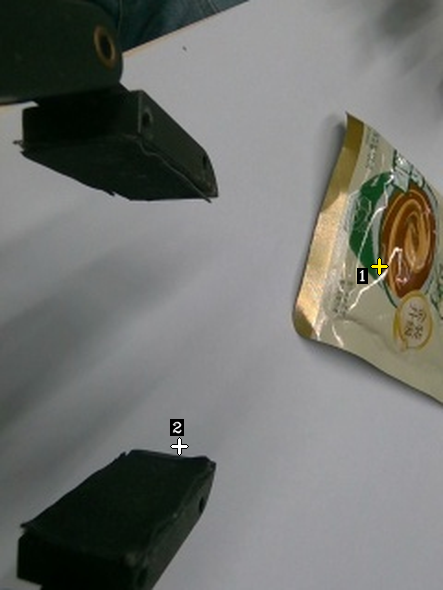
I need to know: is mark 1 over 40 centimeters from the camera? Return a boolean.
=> false
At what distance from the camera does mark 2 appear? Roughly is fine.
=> 13 centimeters
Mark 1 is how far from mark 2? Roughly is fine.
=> 12 centimeters
